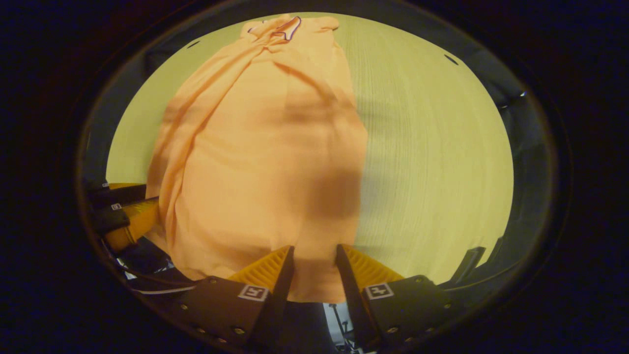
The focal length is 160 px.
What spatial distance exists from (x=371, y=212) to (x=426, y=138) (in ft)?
0.292

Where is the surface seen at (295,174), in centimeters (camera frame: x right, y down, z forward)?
(-1.4, -0.5, 11.1)

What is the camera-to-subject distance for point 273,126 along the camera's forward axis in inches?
4.52

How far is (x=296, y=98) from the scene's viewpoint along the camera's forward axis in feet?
0.376

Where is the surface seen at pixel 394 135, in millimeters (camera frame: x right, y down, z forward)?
(63, -41, 110)

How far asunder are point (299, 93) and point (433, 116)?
13.2cm

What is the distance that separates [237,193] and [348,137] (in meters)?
0.097

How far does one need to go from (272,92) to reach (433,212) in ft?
0.610

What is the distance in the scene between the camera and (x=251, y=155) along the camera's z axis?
0.111 meters

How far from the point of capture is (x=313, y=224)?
0.111 metres

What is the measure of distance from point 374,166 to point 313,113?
0.066 meters

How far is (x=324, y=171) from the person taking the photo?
112 mm

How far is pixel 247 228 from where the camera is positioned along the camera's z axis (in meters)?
0.110

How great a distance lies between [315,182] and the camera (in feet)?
0.365

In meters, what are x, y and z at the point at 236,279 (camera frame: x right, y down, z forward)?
(-0.046, 0.065, 0.066)

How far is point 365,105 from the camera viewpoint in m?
0.113

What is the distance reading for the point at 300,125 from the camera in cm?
11.3

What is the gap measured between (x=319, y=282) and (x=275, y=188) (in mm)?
98
